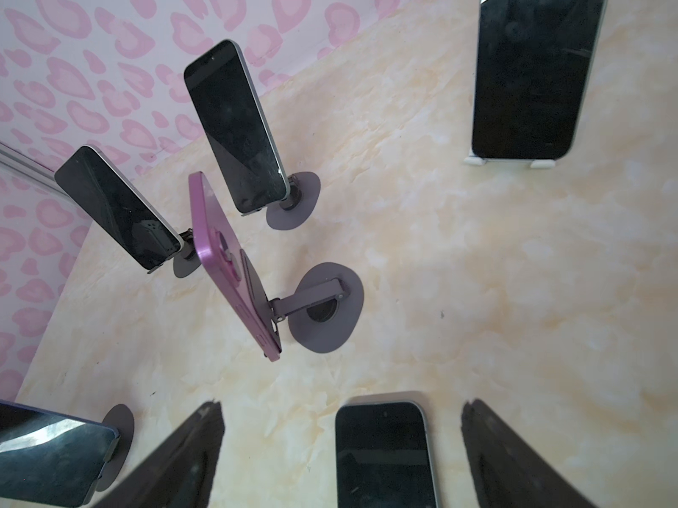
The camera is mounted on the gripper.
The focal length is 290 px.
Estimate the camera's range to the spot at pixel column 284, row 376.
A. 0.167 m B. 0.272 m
B

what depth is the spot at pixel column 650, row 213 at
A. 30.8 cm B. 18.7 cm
B

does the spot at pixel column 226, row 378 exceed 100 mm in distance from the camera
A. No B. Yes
B

